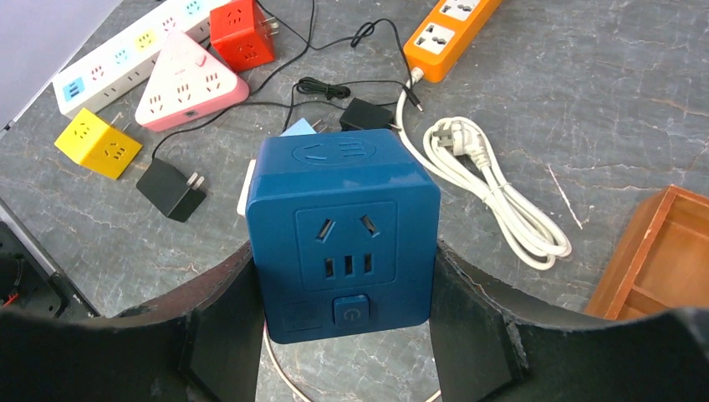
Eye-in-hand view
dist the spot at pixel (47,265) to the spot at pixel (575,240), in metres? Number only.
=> 0.612
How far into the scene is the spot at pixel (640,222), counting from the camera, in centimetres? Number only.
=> 29.5
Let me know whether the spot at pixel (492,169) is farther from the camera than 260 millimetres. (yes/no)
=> yes
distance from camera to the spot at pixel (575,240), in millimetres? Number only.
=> 327
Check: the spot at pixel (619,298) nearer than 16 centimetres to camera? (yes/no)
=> no
